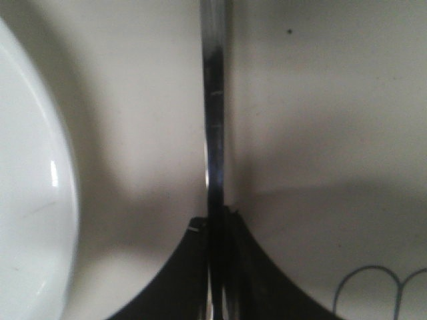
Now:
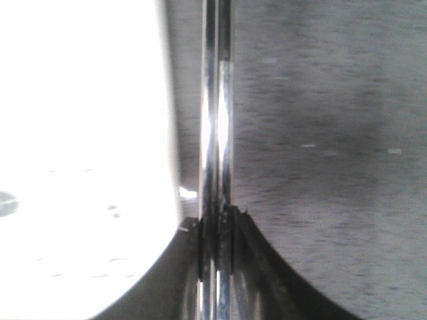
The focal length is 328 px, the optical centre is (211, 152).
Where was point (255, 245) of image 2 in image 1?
on the gripper
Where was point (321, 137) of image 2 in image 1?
out of view
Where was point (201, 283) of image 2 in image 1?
moved
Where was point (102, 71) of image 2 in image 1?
out of view
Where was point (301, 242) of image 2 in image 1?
out of view
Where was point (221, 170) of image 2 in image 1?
moved
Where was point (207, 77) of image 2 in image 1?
moved
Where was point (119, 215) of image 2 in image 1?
out of view
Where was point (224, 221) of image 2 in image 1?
moved
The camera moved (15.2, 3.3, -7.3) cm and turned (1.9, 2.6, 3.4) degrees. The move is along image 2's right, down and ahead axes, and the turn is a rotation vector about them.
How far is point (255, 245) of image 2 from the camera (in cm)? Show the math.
In image 1: it moves with the camera, so can't triangulate
Depth by eye ~ 9.1 cm
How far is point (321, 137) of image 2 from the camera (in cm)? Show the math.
In image 1: out of view, so can't triangulate
Depth by eye ~ 20.0 cm
